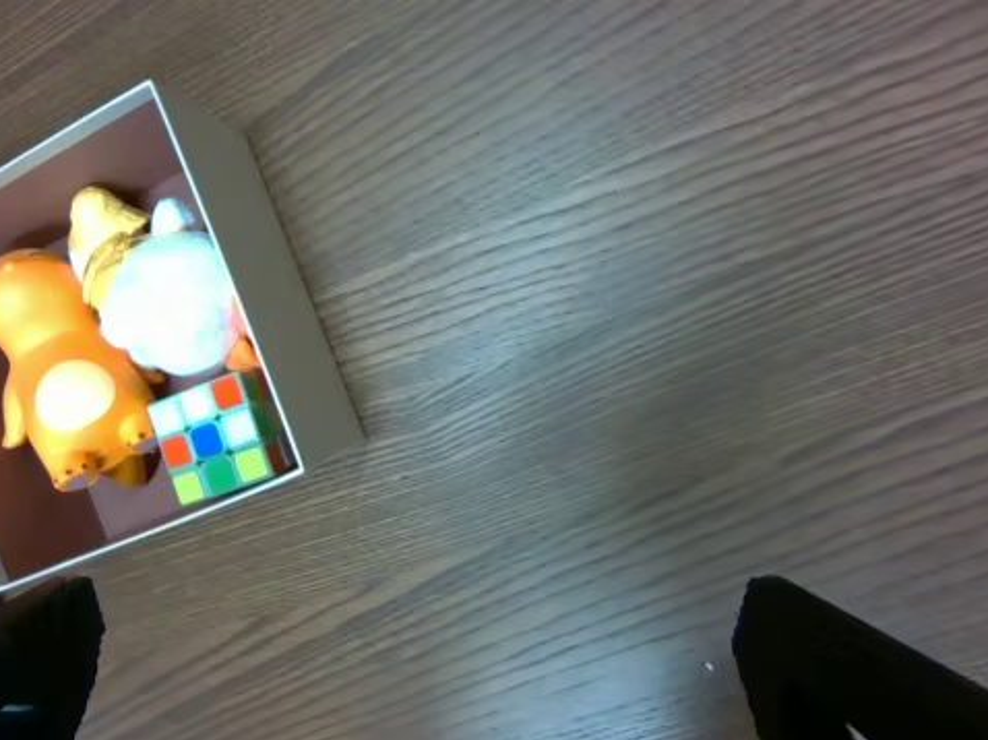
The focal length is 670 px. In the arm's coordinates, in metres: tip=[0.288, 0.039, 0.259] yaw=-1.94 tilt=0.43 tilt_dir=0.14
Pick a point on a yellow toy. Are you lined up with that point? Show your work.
Yellow toy: at (75, 385)
Going straight down, the gripper lands at: (520, 405)
Gap right in the image ≈ -0.230 m
Gap up in the image ≈ 0.012 m
Image right, in the arm's axes = (cos(yaw), sin(yaw)) = (cos(-1.94), sin(-1.94)) = (-0.361, -0.933)
Image up, in the arm's axes = (-sin(yaw), cos(yaw)) = (0.933, -0.361)
Move = gap right · image right + gap up · image up = -0.230 · (-0.361, -0.933) + 0.012 · (0.933, -0.361) = (0.094, 0.210) m
Target = tip + move = (0.288, 0.039) + (0.094, 0.210) = (0.382, 0.249) m
Distance to move = √(0.094² + 0.210²) = 0.230 m
Lined up (within 0.02 m)? 0.230 ≥ 0.02, so no
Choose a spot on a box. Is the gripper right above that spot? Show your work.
Box: at (149, 147)
Going straight down, the gripper lands at: (520, 405)
Gap right in the image ≈ -0.197 m
Gap up in the image ≈ 0.139 m
Image right, in the arm's axes = (cos(yaw), sin(yaw)) = (cos(-1.94), sin(-1.94)) = (-0.361, -0.933)
Image up, in the arm's axes = (-sin(yaw), cos(yaw)) = (0.933, -0.361)
Move = gap right · image right + gap up · image up = -0.197 · (-0.361, -0.933) + 0.139 · (0.933, -0.361) = (0.201, 0.134) m
Target = tip + move = (0.288, 0.039) + (0.201, 0.134) = (0.489, 0.173) m
Distance to move = √(0.201² + 0.134²) = 0.242 m
Lined up (within 0.02 m)? 0.242 ≥ 0.02, so no
